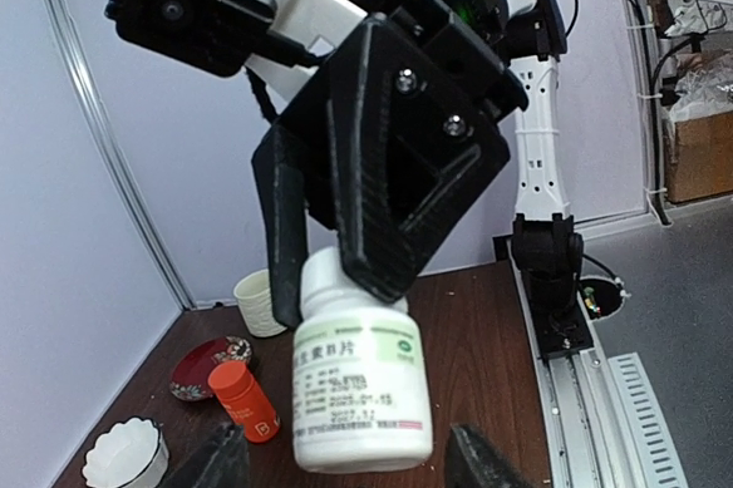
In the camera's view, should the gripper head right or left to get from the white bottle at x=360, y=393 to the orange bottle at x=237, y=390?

left

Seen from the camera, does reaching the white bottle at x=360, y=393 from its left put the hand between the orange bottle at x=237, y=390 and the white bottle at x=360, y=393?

yes

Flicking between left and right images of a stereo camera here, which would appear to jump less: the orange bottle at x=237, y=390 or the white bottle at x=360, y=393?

the orange bottle

